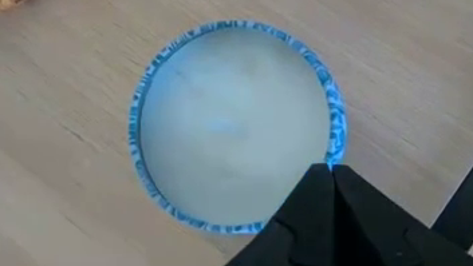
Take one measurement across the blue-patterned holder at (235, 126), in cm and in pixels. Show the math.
True size ≈ 6.0 cm
Edge pixels: (148, 193), (314, 52)
Size in the image = √((314 - 148)² + (193 - 52)²) = 218 px
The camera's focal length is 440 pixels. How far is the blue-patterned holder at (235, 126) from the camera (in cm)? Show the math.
Depth = focal length · true size / size in the image = 440 · 6.0 / 218 = 12.1 cm
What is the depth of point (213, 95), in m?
0.13
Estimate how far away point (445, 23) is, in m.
0.15
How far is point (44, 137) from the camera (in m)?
0.32
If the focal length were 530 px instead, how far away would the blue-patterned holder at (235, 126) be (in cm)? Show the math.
Depth = focal length · true size / size in the image = 530 · 6.0 / 218 = 14.6 cm
